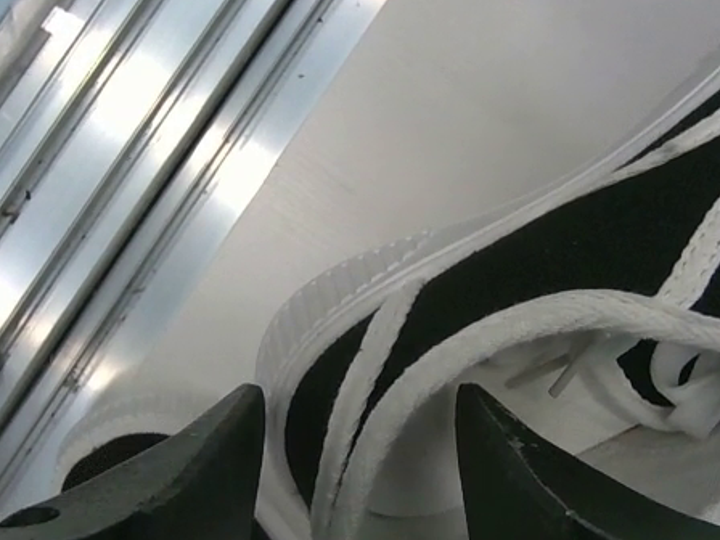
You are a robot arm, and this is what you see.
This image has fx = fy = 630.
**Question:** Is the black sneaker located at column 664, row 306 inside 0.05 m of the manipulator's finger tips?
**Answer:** No

